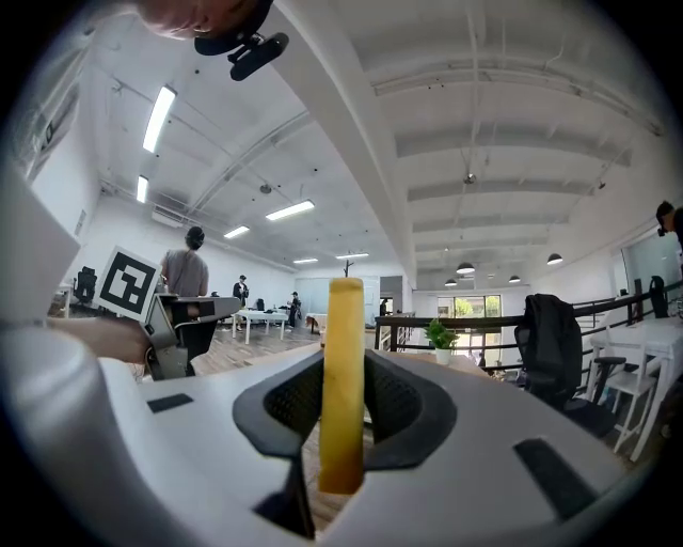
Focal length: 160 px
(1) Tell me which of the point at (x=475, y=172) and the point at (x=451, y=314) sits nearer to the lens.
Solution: The point at (x=475, y=172).
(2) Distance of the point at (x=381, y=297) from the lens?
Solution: 642 centimeters.
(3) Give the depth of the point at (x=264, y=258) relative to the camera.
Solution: 627 centimeters.
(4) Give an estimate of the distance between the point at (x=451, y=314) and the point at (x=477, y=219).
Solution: 387 centimeters.
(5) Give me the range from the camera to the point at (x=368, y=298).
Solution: 647 centimeters.
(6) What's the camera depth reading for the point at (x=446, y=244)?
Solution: 560 centimeters.
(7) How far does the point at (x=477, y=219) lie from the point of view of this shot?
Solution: 406 centimeters.
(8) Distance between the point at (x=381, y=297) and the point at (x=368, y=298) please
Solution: 52 centimeters.
